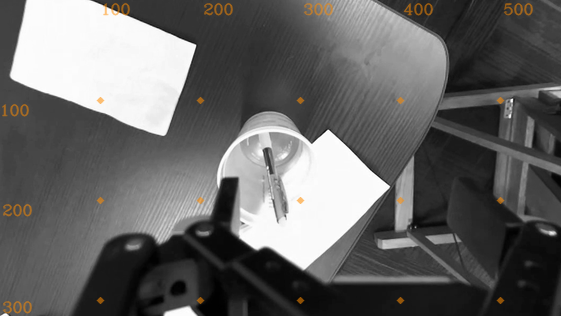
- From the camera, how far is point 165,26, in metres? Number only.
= 0.39
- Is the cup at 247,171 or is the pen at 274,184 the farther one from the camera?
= cup
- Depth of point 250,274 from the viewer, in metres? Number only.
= 0.09
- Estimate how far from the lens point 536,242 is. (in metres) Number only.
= 0.11
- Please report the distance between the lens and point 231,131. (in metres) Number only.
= 0.43
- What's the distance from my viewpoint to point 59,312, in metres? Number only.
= 0.50
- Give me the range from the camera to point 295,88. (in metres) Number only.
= 0.42
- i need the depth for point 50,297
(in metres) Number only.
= 0.49
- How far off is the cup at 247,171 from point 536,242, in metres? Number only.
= 0.33
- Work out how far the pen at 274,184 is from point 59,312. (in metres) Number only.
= 0.36
